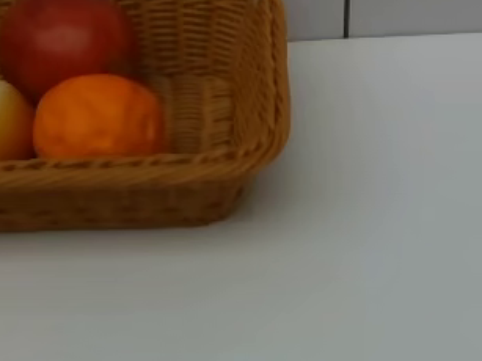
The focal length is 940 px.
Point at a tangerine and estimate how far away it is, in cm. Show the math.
Position in the image: (96, 115)
Edge pixels: (37, 117), (164, 112)
Apparent span = sqrt((164 - 37)**2 + (117 - 112)**2) = 127 px
Actual span ~ 6.9 cm
Distance from the camera = focal length * actual span / apparent span = 940 * 6.9 / 127 = 51.1 cm
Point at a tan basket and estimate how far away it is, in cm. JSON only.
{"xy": [211, 30], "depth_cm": 61.2}
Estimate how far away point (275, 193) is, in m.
0.553
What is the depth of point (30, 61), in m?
0.541
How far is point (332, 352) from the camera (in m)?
0.465
